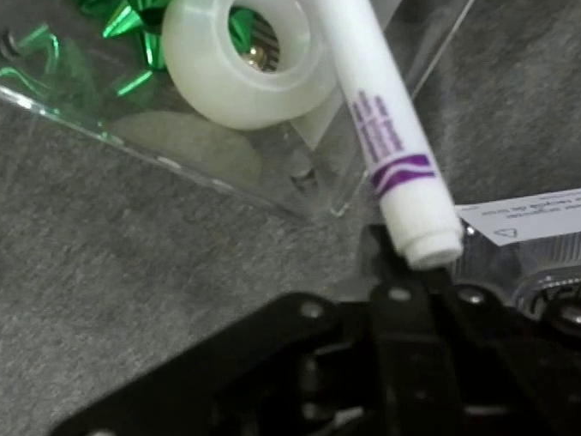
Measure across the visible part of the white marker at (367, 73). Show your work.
Actual span: about 1.5 cm
Endpoints: (339, 84), (395, 64)
Span in the image = sqrt((395 - 339)^2 + (84 - 64)^2) = 59 px
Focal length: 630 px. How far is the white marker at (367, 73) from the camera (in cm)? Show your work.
Depth = focal length * actual span / span in the image = 630 * 1.5 / 59 = 16.0 cm
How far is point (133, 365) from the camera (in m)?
0.273
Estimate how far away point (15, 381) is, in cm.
26.5
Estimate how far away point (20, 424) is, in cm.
27.4
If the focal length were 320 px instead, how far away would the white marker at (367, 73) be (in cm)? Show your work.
Depth = focal length * actual span / span in the image = 320 * 1.5 / 59 = 8.1 cm
